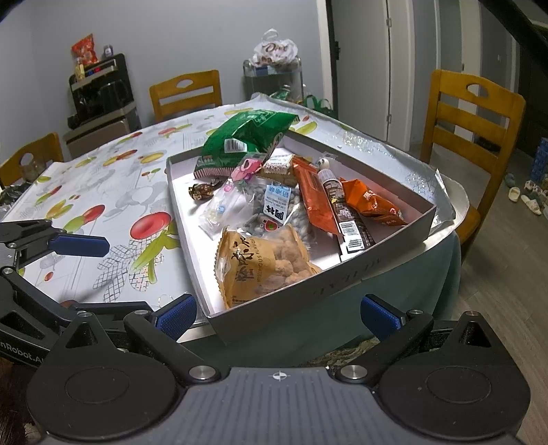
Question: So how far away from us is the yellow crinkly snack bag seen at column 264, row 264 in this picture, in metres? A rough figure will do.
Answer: 0.16 m

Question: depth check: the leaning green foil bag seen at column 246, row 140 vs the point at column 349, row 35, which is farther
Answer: the point at column 349, row 35

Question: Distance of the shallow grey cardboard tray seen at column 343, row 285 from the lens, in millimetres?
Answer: 162 mm

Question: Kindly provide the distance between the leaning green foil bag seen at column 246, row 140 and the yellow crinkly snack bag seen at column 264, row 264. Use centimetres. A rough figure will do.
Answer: 20 cm

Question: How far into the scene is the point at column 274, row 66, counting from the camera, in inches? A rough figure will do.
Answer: 52 in

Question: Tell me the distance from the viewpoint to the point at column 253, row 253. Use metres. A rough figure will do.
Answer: 0.16 m

